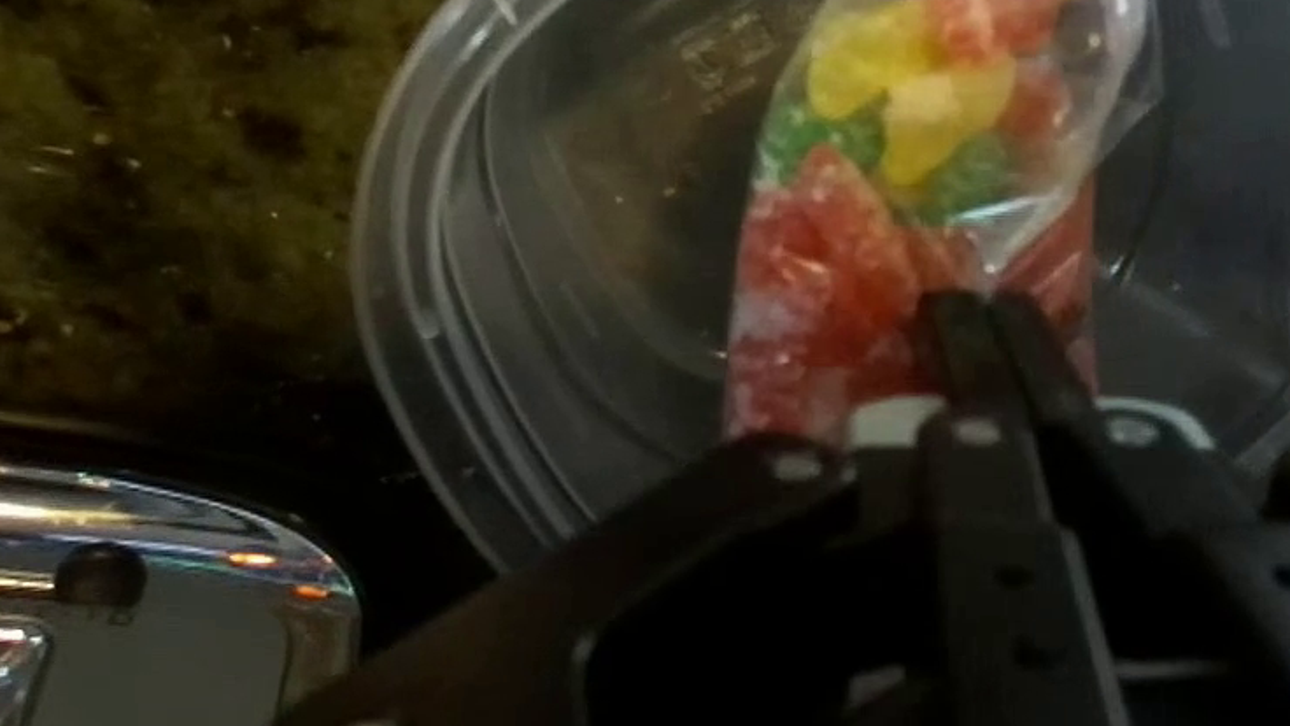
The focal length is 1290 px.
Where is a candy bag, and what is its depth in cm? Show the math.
Position in the image: (942, 128)
Edges: (776, 90), (1091, 198)
Span in the image = sqrt((1091 - 776)^2 + (198 - 90)^2) = 333 px
Actual span: about 4.3 cm
Depth = focal length * actual span / span in the image = 1290 * 4.3 / 333 = 16.7 cm
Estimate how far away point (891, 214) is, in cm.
16.6
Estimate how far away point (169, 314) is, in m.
0.26
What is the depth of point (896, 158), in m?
0.17
